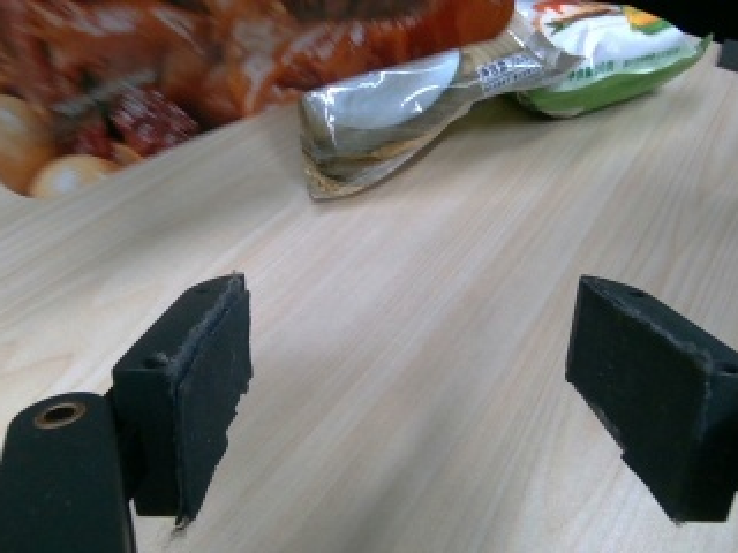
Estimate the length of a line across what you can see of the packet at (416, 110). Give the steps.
Physical span: about 14.4 cm
Edges: (303, 153), (567, 54)
Span in the image = sqrt((567 - 303)^2 + (153 - 54)^2) = 282 px
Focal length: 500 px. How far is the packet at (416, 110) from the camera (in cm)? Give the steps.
Distance from the camera = focal length * physical span / span in the image = 500 * 14.4 / 282 = 25.5 cm
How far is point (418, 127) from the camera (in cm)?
24.7
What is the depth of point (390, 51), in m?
0.187
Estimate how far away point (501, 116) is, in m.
0.298
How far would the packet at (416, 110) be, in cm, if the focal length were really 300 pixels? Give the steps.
Distance from the camera = focal length * physical span / span in the image = 300 * 14.4 / 282 = 15.3 cm
